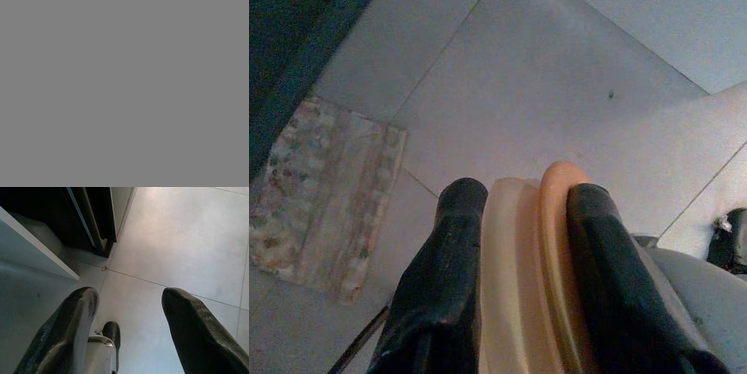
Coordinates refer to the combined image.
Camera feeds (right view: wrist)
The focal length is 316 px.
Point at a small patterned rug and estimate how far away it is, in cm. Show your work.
Position in the image: (320, 188)
Endpoints: (288, 281), (351, 111)
Size in the image = √((351 − 288)² + (281 − 111)²) = 181 px
Actual size ≈ 42.4 cm
Depth = focal length × actual size / size in the image = 316 × 42.4 / 181 = 74.0 cm
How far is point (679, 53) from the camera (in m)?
0.55
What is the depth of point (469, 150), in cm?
67.4
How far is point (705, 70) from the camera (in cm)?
54.2
